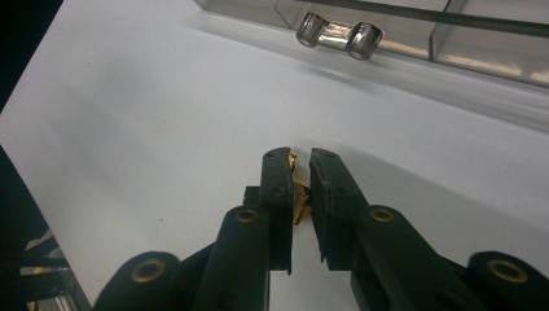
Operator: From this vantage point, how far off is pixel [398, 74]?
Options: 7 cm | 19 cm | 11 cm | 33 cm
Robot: 11 cm
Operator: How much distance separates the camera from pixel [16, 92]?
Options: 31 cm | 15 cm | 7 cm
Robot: 31 cm
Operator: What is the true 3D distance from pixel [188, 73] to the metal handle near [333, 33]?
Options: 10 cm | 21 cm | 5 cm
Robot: 10 cm
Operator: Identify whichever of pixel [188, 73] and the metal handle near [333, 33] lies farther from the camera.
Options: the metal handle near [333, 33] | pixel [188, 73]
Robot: pixel [188, 73]
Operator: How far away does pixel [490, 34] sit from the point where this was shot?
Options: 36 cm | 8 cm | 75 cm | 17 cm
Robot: 8 cm
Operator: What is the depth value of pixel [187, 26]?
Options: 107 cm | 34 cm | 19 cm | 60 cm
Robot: 19 cm
